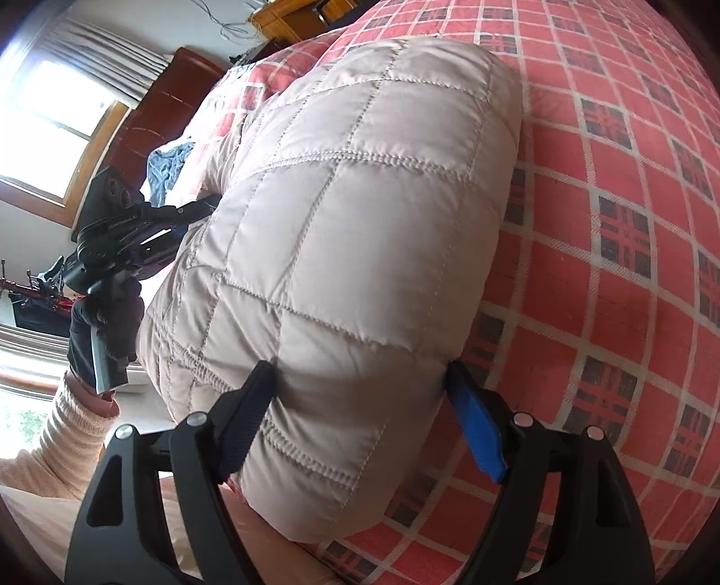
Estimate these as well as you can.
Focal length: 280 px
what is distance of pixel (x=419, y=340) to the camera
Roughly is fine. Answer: I'd estimate 10 centimetres.
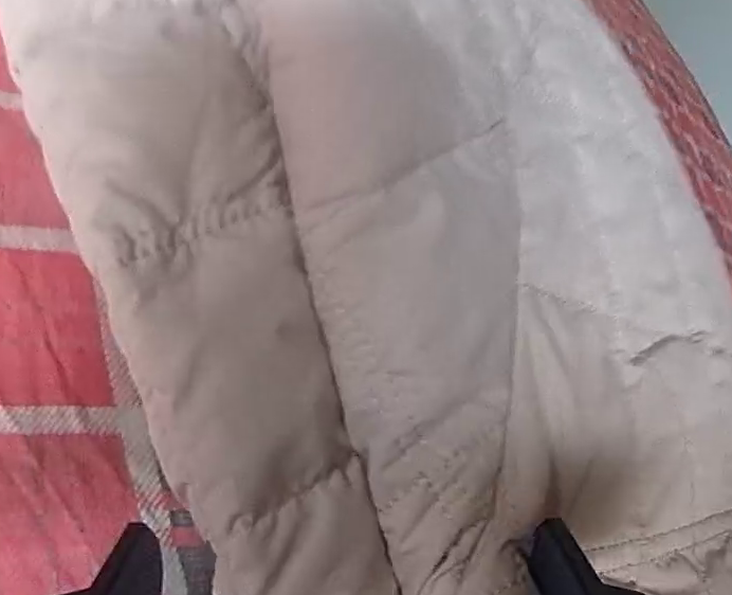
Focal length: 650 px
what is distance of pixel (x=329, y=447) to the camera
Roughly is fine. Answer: I'd estimate 12 centimetres.
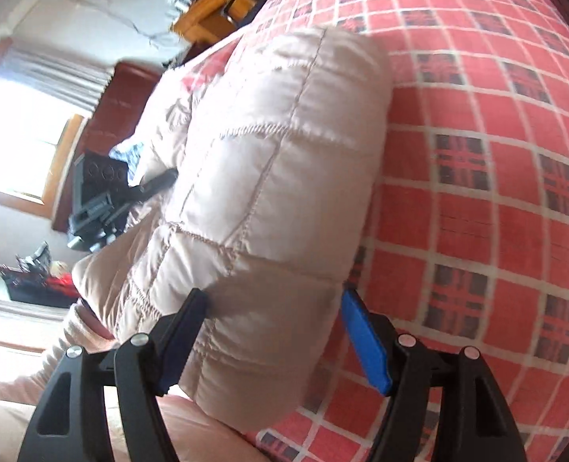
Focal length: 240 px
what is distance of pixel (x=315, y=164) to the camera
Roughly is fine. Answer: I'd estimate 13 centimetres.
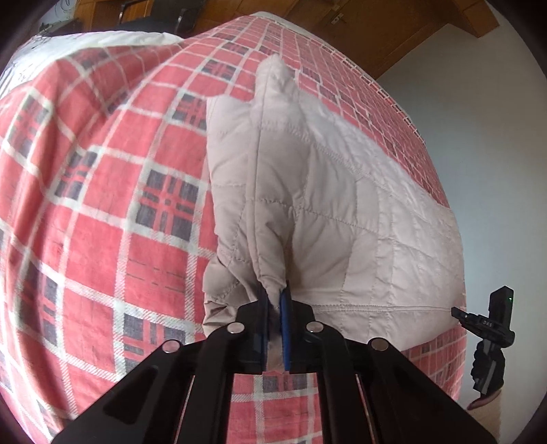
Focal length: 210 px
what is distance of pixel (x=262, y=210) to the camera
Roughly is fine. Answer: I'd estimate 13 centimetres.
